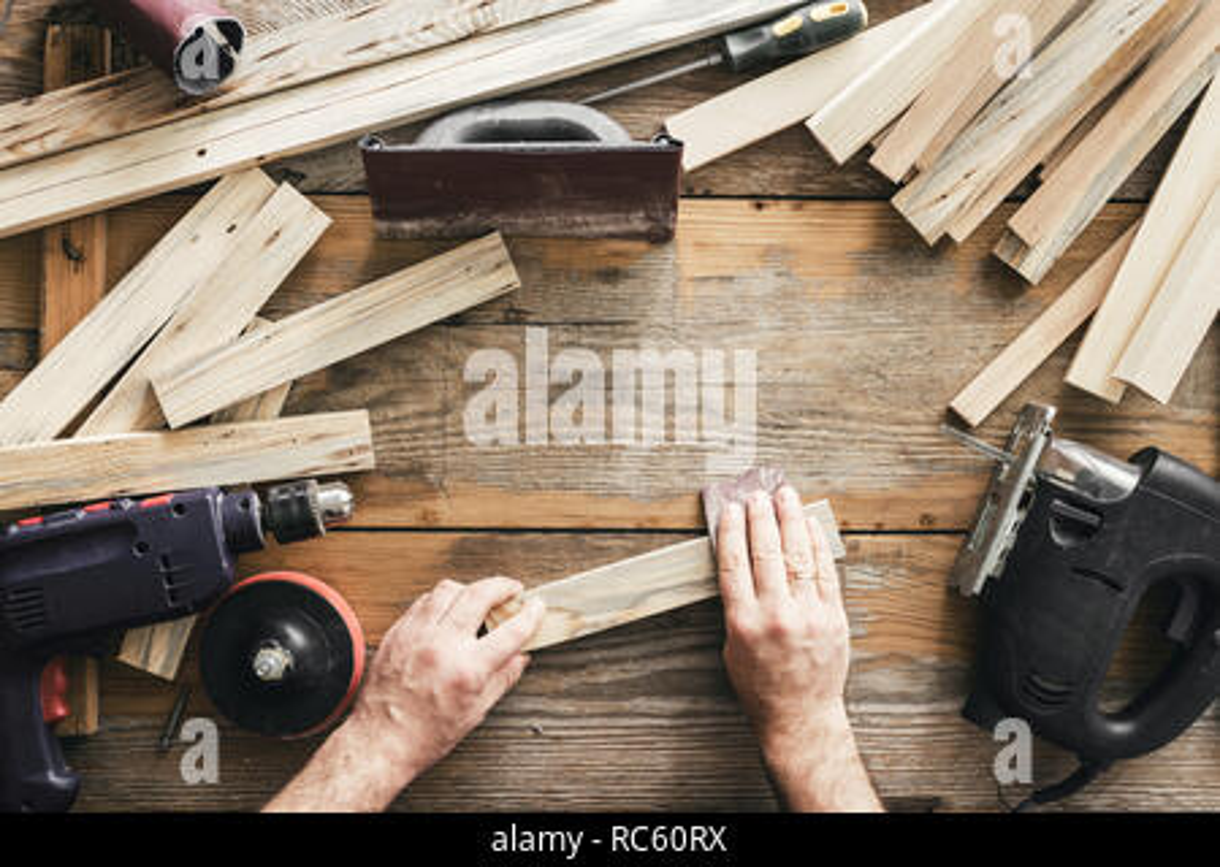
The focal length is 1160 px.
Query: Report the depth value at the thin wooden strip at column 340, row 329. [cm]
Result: ~87.6 centimetres.
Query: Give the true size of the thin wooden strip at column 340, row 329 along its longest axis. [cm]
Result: ~28.5 centimetres.
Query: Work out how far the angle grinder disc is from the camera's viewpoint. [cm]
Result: ~83.5 centimetres.
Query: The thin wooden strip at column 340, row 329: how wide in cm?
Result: ~4.5 centimetres.
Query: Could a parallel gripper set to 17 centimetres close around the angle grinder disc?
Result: Yes.
